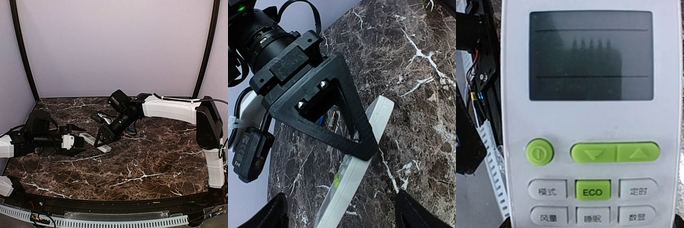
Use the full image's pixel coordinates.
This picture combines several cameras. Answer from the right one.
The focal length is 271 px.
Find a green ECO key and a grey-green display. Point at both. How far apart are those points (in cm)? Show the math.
Green ECO key: at (593, 190), depth ≈ 7.7 cm
Grey-green display: at (591, 55), depth ≈ 7.6 cm
Offset in the image plane ≈ 3.9 cm
Depth offset = 7.7 − 7.6 = 0.1 cm
Total distance = √(offset in the image plane² + depth offset²) = √(3.9² + 0.1²) = 3.9 cm
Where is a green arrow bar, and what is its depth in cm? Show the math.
Pixel: (614, 152)
Edges: (571, 153), (659, 152)
Span in the image = √((659 − 571)² + (153 − 152)²) = 88 px
Physical span ≈ 2.6 cm
Depth = focal length × physical span ÷ span in the image = 271 × 2.6 ÷ 88 = 8.0 cm
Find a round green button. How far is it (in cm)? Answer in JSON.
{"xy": [539, 152], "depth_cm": 7.6}
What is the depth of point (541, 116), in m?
0.076
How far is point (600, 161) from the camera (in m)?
0.077
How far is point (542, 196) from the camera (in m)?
0.077
